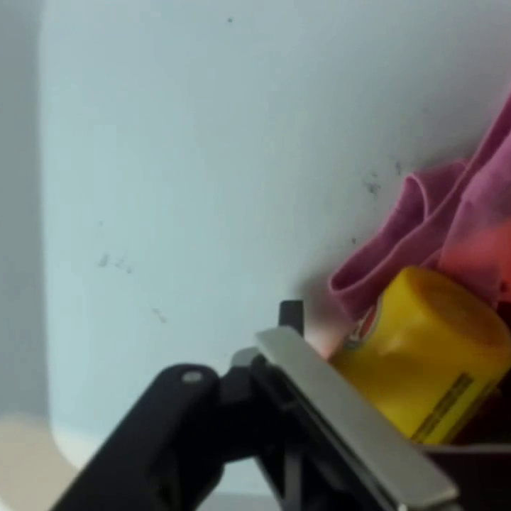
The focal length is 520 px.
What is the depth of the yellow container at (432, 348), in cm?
13.3
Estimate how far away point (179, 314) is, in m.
0.165
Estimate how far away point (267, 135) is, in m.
0.141
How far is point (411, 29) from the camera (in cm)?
13.0
